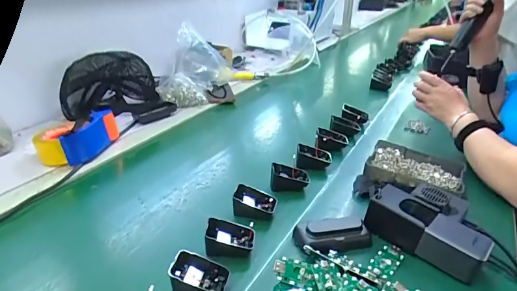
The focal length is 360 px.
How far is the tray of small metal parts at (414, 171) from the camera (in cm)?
66.3
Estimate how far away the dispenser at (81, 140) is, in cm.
73.8
